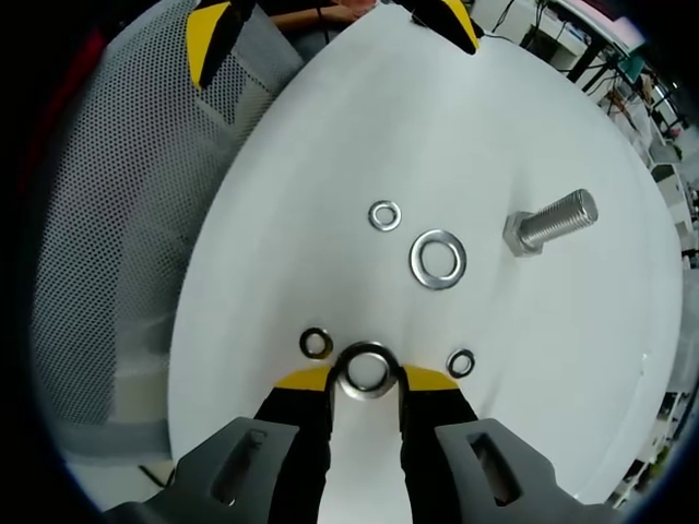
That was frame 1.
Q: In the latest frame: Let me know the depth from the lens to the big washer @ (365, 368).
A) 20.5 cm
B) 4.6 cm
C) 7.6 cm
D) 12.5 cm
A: D
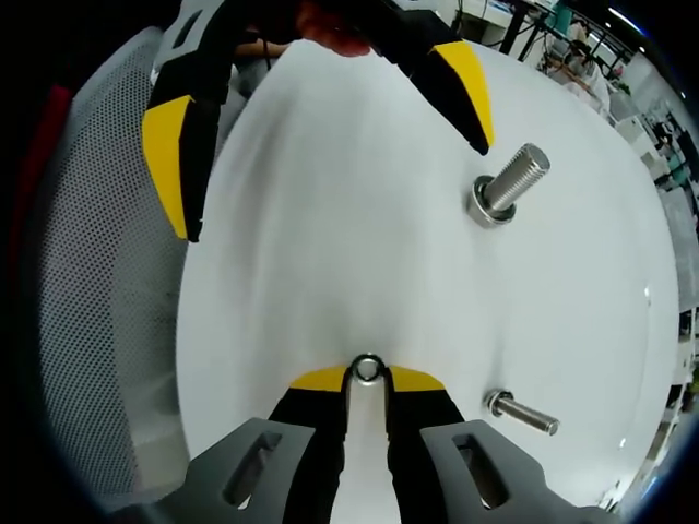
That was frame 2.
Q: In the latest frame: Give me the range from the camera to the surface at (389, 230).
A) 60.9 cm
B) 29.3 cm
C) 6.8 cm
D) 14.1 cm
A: D
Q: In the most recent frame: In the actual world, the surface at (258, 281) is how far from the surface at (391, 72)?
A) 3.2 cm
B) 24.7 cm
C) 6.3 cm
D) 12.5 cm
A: B
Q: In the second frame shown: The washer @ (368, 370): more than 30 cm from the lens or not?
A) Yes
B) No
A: B
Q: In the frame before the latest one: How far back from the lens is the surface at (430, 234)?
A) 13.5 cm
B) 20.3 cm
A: A
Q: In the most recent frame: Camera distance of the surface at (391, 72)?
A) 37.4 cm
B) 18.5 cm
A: B
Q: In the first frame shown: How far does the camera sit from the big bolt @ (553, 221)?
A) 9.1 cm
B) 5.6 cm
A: A
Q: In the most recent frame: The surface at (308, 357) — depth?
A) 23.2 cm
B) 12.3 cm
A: B
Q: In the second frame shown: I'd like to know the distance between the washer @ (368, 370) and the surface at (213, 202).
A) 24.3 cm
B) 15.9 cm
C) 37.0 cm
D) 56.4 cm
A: B
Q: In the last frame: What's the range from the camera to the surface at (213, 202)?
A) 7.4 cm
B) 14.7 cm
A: B
